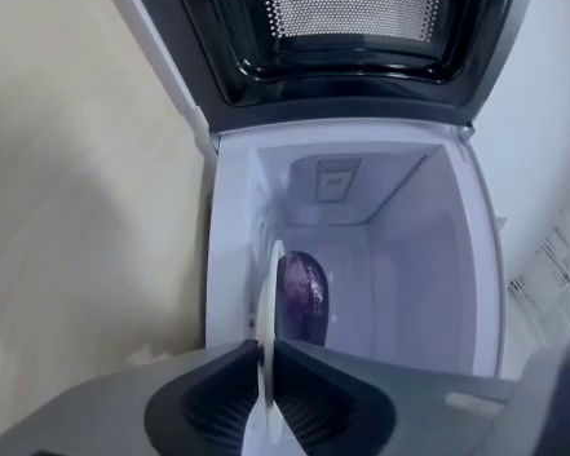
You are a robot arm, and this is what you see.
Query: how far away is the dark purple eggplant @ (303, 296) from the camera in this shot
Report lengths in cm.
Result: 12.9 cm
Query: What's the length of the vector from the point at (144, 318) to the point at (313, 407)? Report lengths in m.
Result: 0.107 m
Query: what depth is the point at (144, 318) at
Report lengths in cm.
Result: 9.4 cm
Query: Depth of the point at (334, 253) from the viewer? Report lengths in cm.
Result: 39.0 cm
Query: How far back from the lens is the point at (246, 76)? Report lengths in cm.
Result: 11.9 cm
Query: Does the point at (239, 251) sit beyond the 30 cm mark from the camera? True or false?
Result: false
